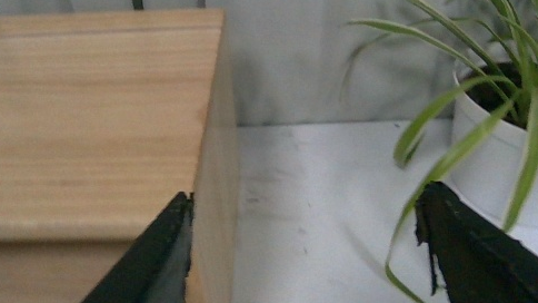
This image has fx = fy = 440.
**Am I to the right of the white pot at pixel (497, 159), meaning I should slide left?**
nope

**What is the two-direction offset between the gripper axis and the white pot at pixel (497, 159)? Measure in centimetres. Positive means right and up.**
23.4, -20.1

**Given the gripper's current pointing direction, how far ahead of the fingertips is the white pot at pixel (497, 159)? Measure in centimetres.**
27.0

